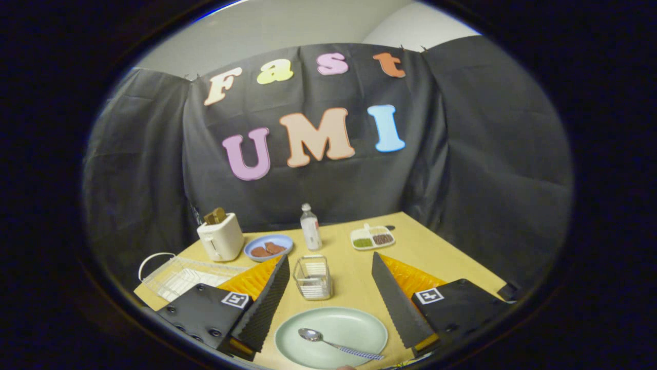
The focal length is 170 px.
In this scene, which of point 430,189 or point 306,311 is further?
point 430,189

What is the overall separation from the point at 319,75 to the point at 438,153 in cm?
95.8

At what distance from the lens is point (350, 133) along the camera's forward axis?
34.54 inches

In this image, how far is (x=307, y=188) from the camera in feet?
2.978

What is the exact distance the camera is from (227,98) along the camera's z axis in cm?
82.4

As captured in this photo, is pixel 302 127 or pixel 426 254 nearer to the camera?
pixel 426 254

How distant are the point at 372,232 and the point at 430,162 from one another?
63.7 centimetres

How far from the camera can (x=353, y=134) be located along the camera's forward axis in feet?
2.882

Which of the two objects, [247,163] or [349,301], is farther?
[247,163]

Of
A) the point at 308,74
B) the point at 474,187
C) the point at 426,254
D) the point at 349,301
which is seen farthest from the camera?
the point at 308,74

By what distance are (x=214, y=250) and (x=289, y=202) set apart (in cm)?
51.0

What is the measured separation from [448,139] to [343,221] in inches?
36.68

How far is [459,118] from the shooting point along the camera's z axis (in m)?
0.759

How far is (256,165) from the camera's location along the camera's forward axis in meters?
0.881

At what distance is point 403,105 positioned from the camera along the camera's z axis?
871 mm

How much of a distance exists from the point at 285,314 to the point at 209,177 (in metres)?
1.009

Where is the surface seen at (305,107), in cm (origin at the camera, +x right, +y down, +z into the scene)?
(-15.5, -55.9, 85.7)

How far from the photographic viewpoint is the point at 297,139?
870 mm

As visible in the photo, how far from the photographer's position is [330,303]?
323mm

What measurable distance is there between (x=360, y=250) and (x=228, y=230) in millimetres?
523

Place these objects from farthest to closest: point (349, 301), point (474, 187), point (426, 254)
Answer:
point (474, 187), point (426, 254), point (349, 301)

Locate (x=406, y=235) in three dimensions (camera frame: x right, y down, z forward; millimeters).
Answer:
(289, 194, 585)

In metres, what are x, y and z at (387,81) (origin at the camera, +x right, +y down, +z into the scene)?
(0.377, -0.854, 0.862)
